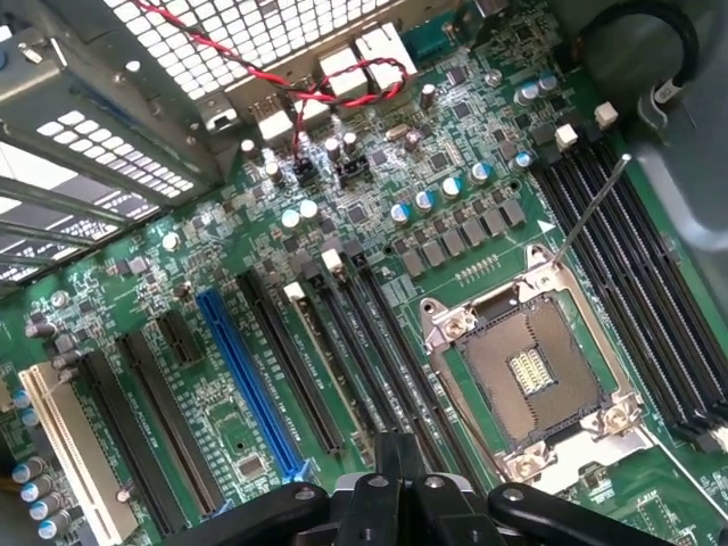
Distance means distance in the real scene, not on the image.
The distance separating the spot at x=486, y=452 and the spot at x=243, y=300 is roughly 13.3 centimetres.
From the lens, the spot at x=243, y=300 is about 21.1 centimetres away.
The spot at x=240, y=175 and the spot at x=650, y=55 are 18.3 centimetres apart.
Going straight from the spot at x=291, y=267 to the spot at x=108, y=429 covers 10.9 centimetres.
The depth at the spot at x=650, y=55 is 17.9 centimetres.
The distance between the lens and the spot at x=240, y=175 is 21.3 centimetres.
